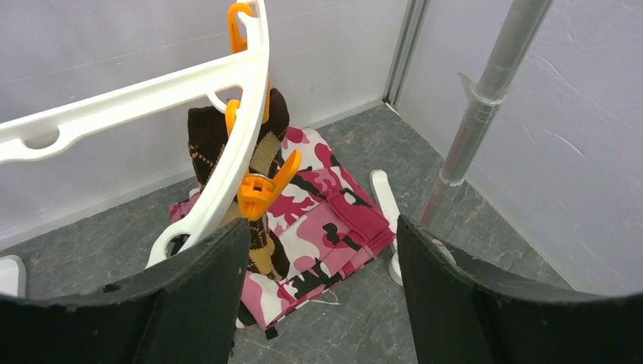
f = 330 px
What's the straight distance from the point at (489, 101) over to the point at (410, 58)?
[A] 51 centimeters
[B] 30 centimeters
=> [A] 51 centimeters
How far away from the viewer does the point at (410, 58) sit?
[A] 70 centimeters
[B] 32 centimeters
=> [A] 70 centimeters
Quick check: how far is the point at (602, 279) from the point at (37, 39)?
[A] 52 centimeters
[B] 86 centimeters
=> [B] 86 centimeters
